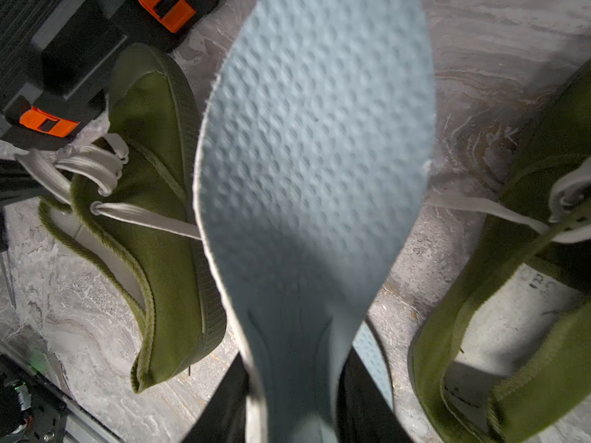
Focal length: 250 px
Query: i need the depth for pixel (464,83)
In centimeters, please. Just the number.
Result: 19.3
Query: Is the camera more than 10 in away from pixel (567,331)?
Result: no
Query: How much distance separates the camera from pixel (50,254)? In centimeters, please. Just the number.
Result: 39.9
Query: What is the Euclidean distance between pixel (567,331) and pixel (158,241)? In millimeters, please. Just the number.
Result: 250
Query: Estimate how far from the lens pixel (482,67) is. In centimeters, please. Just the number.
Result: 18.9
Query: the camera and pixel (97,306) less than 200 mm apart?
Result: no
